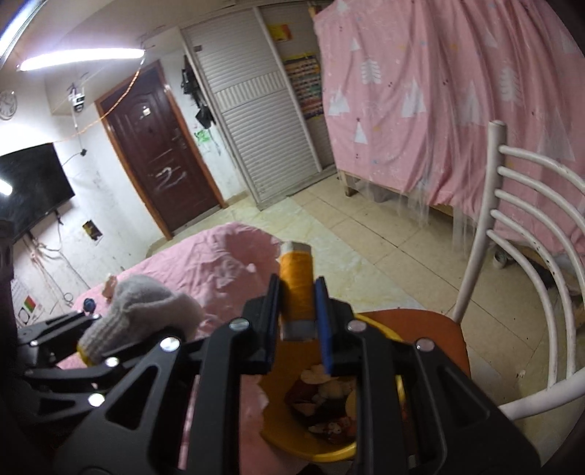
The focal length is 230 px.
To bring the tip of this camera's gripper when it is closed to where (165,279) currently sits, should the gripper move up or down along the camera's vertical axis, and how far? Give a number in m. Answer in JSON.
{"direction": "down", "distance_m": 0.044}

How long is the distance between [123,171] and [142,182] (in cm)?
27.7

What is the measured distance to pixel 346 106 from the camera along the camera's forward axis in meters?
1.306

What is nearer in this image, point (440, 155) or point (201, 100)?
point (440, 155)

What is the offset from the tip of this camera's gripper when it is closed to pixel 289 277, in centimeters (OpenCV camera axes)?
(-0.5, -1.2, -1.4)

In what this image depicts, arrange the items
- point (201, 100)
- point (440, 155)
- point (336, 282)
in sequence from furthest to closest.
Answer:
1. point (201, 100)
2. point (336, 282)
3. point (440, 155)

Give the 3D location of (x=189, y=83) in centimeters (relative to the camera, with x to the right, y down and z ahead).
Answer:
(-92.0, -126.4, 147.4)

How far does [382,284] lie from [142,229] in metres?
2.666

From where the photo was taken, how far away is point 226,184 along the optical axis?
2576mm

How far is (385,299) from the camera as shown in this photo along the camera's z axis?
38.65 inches

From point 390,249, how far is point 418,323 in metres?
0.840

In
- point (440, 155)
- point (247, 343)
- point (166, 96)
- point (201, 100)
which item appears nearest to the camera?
point (247, 343)

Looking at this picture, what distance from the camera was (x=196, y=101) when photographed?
167.1cm

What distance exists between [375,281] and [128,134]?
9.139ft

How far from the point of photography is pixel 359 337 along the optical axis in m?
0.071

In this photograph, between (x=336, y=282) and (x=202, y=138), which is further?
(x=202, y=138)

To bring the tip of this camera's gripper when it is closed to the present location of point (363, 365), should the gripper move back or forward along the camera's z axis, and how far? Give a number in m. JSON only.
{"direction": "back", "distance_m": 0.071}

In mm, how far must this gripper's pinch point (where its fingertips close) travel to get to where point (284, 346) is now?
264

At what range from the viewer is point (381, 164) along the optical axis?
4.162ft

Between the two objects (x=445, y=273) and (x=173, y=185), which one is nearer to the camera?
(x=445, y=273)

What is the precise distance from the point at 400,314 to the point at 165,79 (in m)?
2.798

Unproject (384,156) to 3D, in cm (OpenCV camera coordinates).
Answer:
(52.3, -43.9, 121.6)

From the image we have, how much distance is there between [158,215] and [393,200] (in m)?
2.507

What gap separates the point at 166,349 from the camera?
0.060 m

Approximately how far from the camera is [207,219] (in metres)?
2.570

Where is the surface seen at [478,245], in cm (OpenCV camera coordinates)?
(31.5, 2.6, 29.6)

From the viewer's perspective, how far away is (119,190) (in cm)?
201.2
